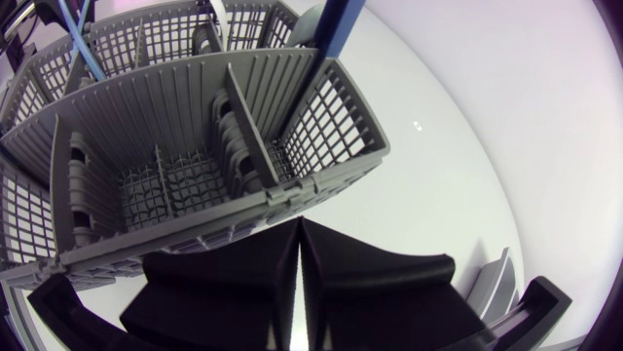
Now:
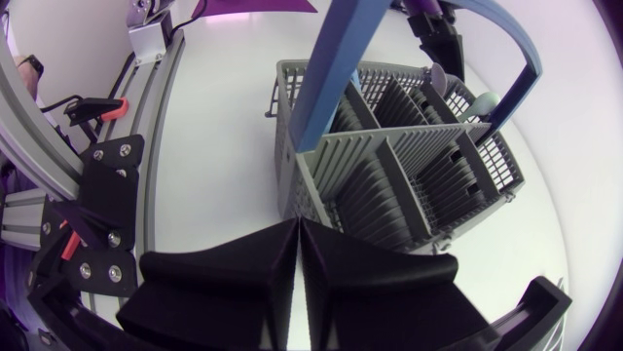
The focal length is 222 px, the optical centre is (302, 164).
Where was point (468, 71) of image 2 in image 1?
[364, 13]
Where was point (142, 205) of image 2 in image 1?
out of view
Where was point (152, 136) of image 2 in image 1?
out of view
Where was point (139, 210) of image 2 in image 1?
out of view
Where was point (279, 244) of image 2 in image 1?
on the gripper
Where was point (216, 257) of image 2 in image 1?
on the gripper
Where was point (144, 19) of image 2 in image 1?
out of view
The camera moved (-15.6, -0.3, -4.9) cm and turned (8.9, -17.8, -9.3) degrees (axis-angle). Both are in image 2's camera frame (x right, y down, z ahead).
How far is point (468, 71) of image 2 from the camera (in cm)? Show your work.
Match in image 1: (364, 13)
Lens distortion: too large to triangulate
Depth ≈ 54.7 cm
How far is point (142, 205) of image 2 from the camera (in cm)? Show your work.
Match in image 1: out of view, so can't triangulate
Depth ≈ 16.4 cm
